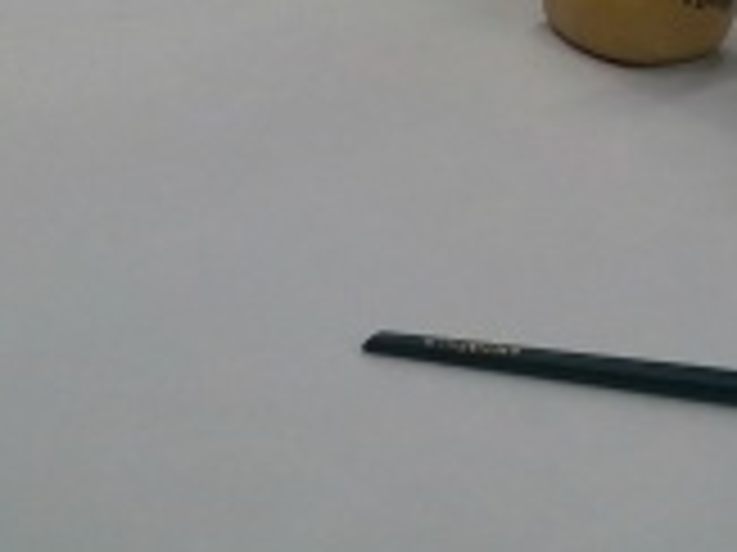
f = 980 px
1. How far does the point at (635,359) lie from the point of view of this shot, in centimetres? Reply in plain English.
The distance between the lens and the point at (635,359) is 25.5 centimetres.
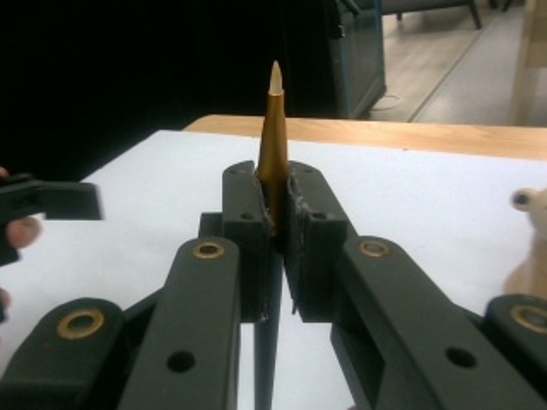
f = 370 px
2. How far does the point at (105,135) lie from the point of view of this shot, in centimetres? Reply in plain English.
The distance between the lens and the point at (105,135) is 121.0 centimetres.
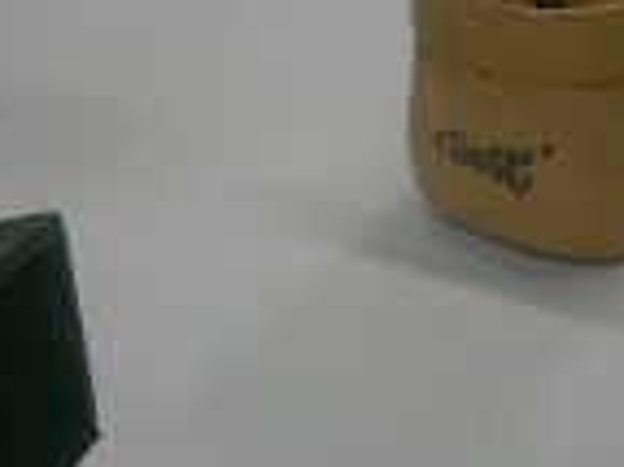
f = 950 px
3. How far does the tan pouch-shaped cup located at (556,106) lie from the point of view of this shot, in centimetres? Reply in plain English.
The distance between the lens and the tan pouch-shaped cup located at (556,106) is 23.1 centimetres.
